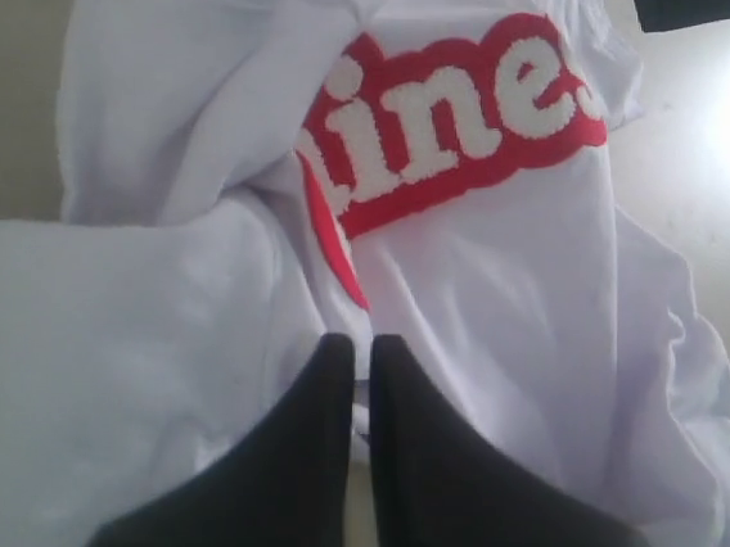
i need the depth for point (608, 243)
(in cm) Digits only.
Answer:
29.8
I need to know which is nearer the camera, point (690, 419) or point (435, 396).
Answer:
point (435, 396)
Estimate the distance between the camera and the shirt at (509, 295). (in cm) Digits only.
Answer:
29.0
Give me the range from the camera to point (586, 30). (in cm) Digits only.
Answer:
38.4
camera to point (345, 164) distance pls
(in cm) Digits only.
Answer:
27.1
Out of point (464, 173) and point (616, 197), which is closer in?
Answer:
point (464, 173)
